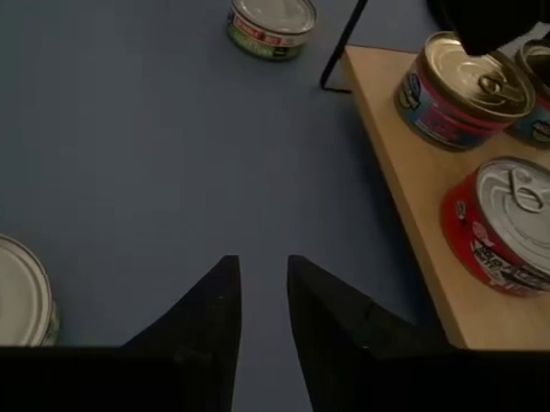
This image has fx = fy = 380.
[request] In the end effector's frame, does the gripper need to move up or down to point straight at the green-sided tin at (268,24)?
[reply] up
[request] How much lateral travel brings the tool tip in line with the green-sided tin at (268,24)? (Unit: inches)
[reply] 1.0 in right
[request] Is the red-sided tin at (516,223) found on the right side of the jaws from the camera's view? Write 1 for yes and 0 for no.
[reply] 1
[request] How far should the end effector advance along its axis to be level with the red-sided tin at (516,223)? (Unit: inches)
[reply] 4.0 in
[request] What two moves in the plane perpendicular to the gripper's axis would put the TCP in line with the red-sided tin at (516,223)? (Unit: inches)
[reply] 6.1 in right and 1.1 in down
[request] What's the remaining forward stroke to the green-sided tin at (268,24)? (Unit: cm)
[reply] 27.3 cm
